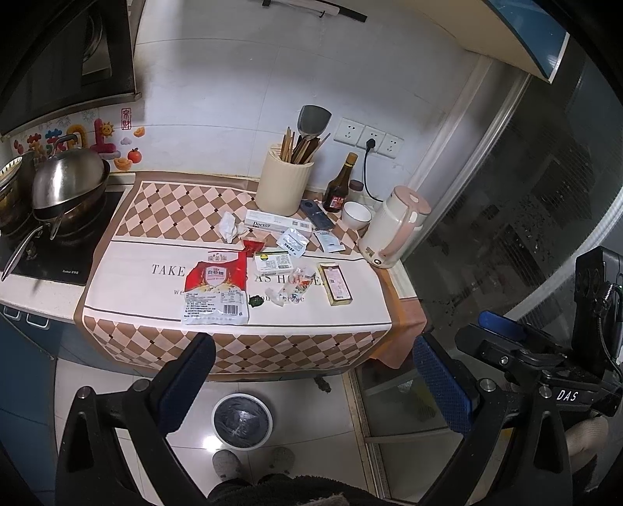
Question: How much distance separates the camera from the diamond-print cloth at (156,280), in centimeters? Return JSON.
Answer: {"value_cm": 49.6}

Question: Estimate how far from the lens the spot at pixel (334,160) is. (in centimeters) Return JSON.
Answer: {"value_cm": 83.1}

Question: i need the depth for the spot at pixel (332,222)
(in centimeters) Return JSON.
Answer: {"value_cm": 86.1}

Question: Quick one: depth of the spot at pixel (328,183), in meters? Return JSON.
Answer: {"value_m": 0.912}

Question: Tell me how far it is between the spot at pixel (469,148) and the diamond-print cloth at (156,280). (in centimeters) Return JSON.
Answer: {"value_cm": 107.5}

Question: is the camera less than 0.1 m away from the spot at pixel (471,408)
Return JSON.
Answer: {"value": true}

